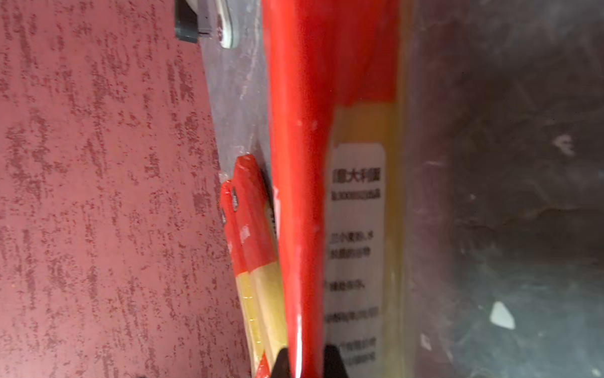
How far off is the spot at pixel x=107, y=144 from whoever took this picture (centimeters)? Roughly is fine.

58

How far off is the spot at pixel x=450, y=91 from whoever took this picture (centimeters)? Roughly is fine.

12

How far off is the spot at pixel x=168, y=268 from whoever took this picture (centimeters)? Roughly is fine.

61

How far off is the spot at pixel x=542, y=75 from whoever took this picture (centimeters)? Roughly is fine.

9

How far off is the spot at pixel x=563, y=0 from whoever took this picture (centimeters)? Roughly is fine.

9

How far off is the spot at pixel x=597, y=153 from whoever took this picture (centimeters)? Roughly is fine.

8

